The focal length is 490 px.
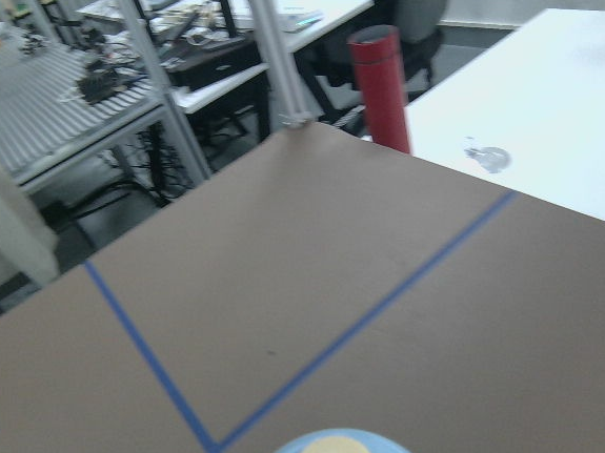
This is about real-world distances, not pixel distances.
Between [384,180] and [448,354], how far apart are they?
0.235 metres

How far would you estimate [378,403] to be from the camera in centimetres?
37.0

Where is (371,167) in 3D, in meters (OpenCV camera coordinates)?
(0.083, -0.070, 0.584)

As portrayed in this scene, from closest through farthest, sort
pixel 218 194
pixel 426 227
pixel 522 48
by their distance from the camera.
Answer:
pixel 426 227 < pixel 218 194 < pixel 522 48

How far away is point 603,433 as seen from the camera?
0.315 m

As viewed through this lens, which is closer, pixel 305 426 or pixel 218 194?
pixel 305 426

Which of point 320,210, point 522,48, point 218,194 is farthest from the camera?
point 522,48

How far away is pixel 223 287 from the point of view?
500 millimetres

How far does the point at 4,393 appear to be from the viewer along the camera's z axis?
1.543 feet

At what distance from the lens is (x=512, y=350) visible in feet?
1.222

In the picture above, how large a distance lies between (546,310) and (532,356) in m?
0.045

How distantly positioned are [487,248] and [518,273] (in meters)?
0.038

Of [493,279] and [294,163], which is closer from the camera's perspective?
[493,279]

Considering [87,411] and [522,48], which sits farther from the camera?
[522,48]

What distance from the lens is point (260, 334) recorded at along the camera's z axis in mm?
445

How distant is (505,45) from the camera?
89.2cm

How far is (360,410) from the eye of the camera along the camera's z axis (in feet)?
1.211

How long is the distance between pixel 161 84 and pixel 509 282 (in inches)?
35.44

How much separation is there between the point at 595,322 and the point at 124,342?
0.415 m

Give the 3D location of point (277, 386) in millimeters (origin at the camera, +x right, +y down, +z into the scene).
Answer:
(-21, 132, 402)

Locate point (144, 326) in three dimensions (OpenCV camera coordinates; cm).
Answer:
(-15.8, 10.0, 48.9)

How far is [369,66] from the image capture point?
556 millimetres

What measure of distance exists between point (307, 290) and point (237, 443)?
0.151 metres
